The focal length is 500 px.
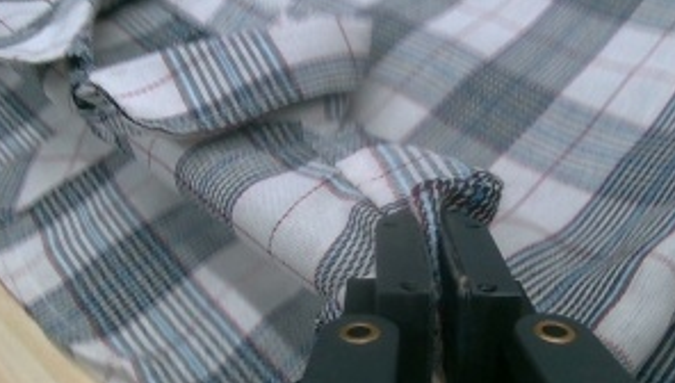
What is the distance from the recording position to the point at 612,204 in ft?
0.545

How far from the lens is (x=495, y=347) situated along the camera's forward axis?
74mm

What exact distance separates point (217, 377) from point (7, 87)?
0.234m

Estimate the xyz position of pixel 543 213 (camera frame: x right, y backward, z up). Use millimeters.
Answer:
(74, -172, -8)

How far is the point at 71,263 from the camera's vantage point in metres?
0.208

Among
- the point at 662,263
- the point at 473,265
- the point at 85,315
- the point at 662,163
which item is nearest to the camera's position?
the point at 473,265

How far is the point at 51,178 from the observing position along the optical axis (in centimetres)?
24.5

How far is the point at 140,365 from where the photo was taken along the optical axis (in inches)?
6.77

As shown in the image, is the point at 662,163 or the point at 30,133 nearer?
the point at 662,163

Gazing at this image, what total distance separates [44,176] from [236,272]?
12.1cm

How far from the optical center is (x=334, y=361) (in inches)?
2.50

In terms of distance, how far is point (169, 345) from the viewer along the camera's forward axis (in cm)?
17.5

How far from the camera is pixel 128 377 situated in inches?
6.69

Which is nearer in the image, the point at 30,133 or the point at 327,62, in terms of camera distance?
the point at 327,62

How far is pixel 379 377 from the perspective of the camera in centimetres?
6.0

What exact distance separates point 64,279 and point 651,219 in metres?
0.218

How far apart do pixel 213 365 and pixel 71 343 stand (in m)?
0.057

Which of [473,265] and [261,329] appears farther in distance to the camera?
[261,329]

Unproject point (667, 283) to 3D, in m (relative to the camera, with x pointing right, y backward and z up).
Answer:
(0.086, -0.120, -0.024)

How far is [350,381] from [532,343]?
2.6 centimetres

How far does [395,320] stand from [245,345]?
0.106 metres

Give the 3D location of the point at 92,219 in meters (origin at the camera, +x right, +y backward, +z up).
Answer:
(-0.105, -0.222, -0.013)

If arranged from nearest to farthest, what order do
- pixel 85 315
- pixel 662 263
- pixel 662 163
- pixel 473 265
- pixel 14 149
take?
pixel 473 265, pixel 662 263, pixel 662 163, pixel 85 315, pixel 14 149
